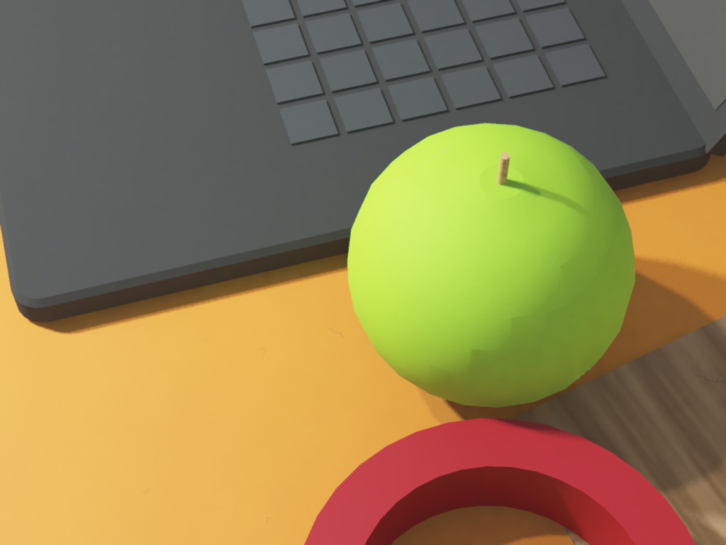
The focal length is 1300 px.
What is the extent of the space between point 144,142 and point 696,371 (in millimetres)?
190

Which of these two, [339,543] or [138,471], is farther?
[138,471]

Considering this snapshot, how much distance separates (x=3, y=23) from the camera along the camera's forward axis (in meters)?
0.459

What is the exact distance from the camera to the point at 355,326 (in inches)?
15.74

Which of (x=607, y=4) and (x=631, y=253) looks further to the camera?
(x=607, y=4)

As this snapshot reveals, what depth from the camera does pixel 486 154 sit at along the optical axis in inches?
13.49

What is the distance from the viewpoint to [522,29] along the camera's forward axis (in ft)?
1.500

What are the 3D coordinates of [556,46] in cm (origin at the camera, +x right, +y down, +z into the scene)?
(6.8, -7.9, 45.4)

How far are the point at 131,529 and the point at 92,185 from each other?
4.58 inches

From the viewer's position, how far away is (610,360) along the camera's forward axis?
39.3cm

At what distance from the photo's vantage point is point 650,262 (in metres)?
0.414

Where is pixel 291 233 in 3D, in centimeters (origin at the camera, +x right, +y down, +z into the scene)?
(-2.2, -1.2, 40.6)

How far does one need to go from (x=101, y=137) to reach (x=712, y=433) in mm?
215

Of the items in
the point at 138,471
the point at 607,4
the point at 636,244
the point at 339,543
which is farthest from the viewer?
the point at 607,4

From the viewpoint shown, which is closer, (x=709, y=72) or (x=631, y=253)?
(x=631, y=253)

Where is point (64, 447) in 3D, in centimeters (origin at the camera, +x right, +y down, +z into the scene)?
(-8.6, 5.1, 37.5)

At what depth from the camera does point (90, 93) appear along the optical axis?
0.440m

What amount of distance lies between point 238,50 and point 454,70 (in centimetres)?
7.5

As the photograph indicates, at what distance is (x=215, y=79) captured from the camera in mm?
444

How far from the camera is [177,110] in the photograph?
436 mm

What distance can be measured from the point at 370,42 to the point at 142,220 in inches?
4.19

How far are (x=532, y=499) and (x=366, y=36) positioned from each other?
18.2 cm

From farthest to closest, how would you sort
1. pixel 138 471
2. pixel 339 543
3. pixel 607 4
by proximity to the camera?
pixel 607 4 > pixel 138 471 > pixel 339 543
